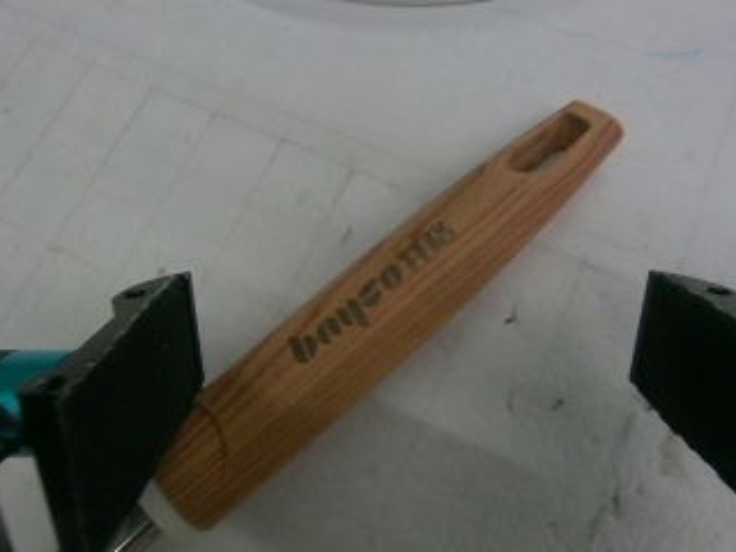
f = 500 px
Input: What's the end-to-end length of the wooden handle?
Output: 116 mm or so.
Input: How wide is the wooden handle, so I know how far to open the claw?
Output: Maybe 20 mm.
